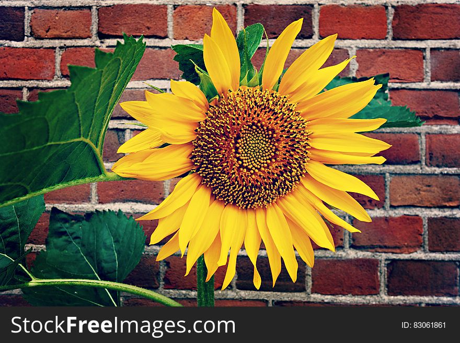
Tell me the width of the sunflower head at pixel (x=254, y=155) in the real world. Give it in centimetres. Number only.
25.4
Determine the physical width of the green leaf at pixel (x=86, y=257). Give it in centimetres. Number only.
14.3
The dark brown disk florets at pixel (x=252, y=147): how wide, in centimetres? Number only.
11.5
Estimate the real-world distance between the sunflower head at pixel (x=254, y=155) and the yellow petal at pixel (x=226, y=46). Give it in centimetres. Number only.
10.3
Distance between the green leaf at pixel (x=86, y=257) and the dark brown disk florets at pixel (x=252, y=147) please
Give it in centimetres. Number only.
27.3
